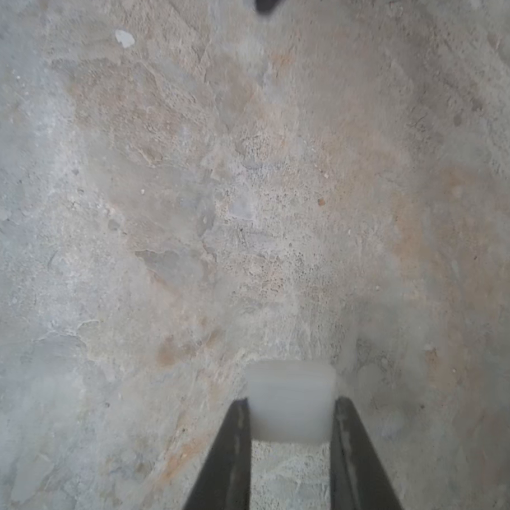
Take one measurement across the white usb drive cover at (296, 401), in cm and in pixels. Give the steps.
Actual span ≈ 2.0 cm
Endpoints: (247, 399), (334, 403)
Span in the image = √((334 − 247)² + (403 − 399)²) = 87 px
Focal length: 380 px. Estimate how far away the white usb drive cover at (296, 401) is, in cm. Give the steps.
Depth = focal length × actual span / span in the image = 380 × 2.0 / 87 = 8.7 cm
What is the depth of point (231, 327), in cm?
17.4
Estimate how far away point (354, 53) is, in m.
0.193
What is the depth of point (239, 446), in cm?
7.7
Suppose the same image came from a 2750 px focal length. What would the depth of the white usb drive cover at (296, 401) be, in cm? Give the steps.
Depth = focal length × actual span / span in the image = 2750 × 2.0 / 87 = 63.2 cm
